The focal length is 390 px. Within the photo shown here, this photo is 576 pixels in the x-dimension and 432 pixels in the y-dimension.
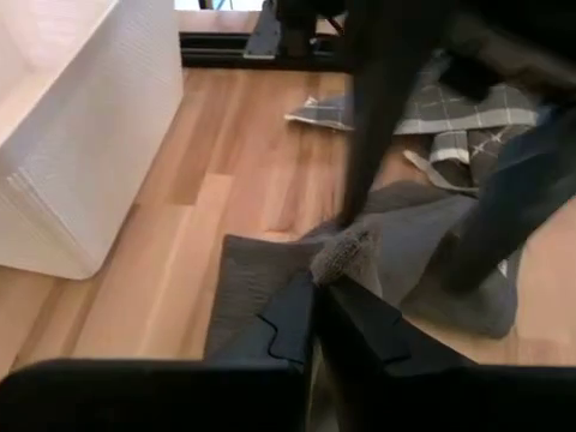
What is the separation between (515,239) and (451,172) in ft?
1.222

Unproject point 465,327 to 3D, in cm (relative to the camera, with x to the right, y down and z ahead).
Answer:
(16.7, 10.5, 37.2)

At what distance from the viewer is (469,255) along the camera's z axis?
129 millimetres

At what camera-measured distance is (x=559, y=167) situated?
0.123 metres

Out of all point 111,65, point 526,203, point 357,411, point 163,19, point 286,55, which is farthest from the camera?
point 286,55

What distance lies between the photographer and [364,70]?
14.7cm

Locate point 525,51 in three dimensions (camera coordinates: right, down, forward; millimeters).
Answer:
(82, -58, 138)

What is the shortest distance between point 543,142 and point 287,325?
0.115 meters

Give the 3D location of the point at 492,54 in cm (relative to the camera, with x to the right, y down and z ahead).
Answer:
(7.3, -5.8, 14.3)

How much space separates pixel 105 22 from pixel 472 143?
1.334 ft

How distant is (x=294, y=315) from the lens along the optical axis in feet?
0.246

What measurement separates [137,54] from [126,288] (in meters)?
0.251

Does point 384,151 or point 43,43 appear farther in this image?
point 43,43

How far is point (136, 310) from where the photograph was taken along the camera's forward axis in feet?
1.312

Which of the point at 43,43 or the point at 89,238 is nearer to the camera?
the point at 89,238

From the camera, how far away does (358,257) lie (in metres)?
0.102

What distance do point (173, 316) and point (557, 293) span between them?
388 millimetres

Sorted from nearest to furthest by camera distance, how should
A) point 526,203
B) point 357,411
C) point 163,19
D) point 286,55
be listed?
point 357,411 → point 526,203 → point 163,19 → point 286,55

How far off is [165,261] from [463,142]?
0.374m

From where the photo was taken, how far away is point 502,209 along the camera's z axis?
0.130 meters

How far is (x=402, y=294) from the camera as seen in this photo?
37.6cm

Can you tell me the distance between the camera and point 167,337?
0.382 metres

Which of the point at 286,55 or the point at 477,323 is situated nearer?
the point at 477,323
